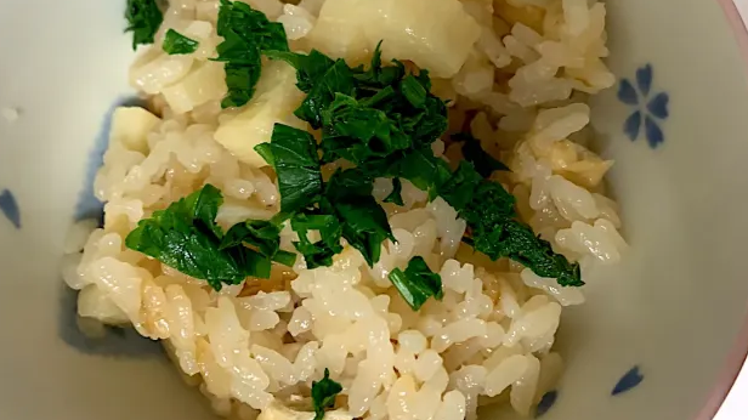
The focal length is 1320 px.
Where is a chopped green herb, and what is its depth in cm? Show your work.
Pixel: (208, 242)
Endpoints: (134, 228), (294, 259)
Size in the image = √((294 - 134)² + (259 - 228)²) = 163 px
Actual size ≈ 2.3 cm
Distance from the camera = focal length · actual size / size in the image = 1320 · 2.3 / 163 = 18.6 cm
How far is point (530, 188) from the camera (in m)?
0.192
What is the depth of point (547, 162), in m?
0.189
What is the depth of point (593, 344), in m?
0.188
